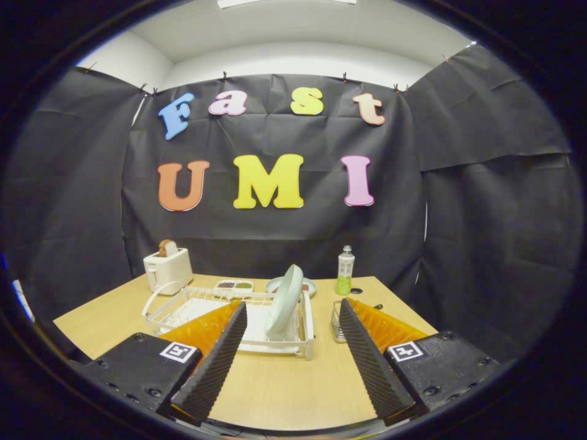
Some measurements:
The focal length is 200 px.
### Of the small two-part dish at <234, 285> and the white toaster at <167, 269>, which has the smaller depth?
the white toaster

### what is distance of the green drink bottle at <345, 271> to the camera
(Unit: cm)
around 66.6 cm

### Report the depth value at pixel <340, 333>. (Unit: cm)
around 37.9 cm

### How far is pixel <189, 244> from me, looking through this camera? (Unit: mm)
around 916 mm

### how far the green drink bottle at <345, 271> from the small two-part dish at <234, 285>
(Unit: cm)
around 44.4 cm

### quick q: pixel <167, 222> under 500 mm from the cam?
no

